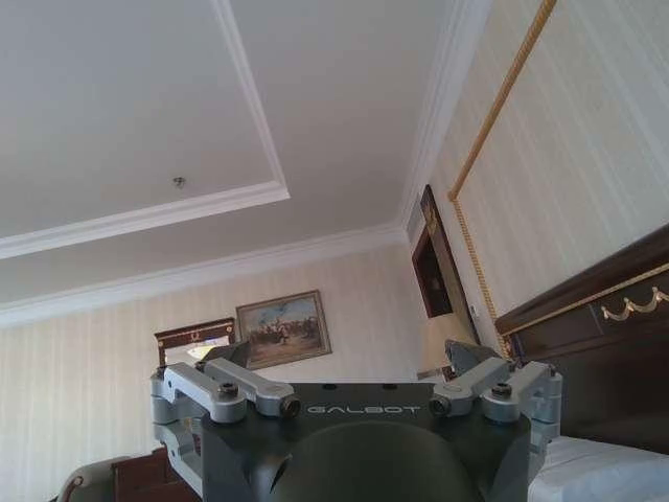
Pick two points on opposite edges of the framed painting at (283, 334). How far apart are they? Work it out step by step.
Real size ≈ 57.6 cm
Endpoints: (276, 299), (289, 360)
Size in pixels = √((289 - 276)² + (360 - 299)²) = 62 px
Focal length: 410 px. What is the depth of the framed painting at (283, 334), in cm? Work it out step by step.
Distance from the camera = focal length × real size / size in pixels = 410 × 57.6 / 62 = 380.9 cm
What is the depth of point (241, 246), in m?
3.809
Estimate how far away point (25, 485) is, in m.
3.439
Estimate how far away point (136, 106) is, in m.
2.127
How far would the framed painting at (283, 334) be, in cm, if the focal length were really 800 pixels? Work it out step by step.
Distance from the camera = focal length × real size / size in pixels = 800 × 57.6 / 62 = 743.2 cm
